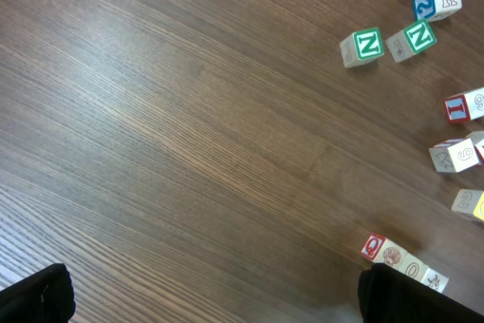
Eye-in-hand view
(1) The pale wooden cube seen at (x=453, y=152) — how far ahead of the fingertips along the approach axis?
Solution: 238 millimetres
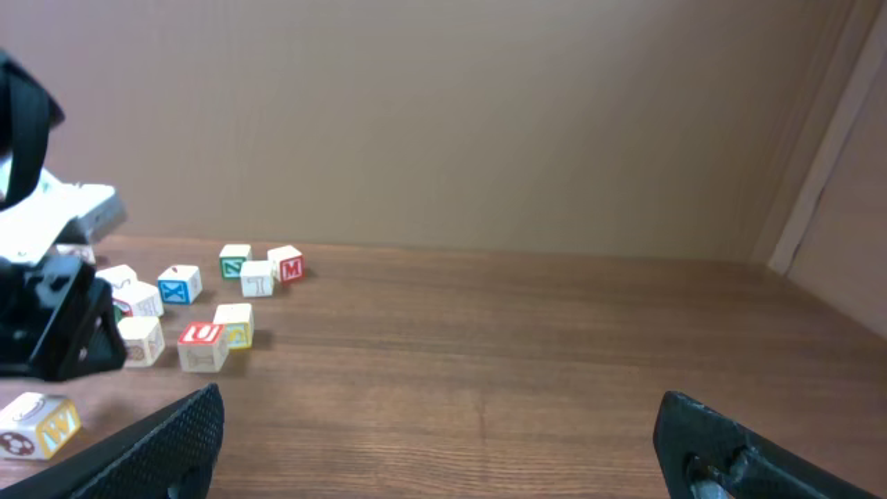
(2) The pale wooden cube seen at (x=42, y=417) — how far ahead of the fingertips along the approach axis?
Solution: 142 millimetres
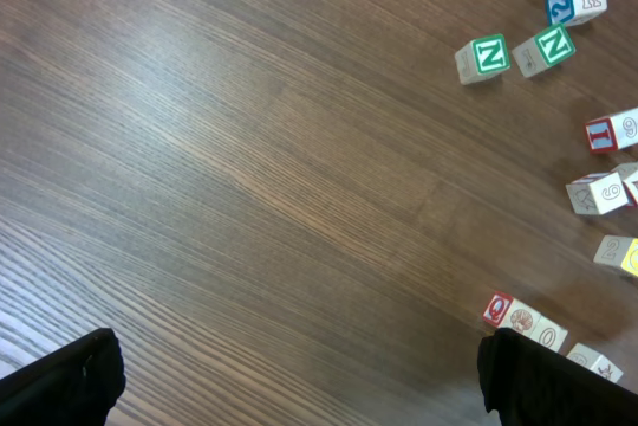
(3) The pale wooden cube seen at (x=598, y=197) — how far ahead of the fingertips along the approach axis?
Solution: 236 millimetres
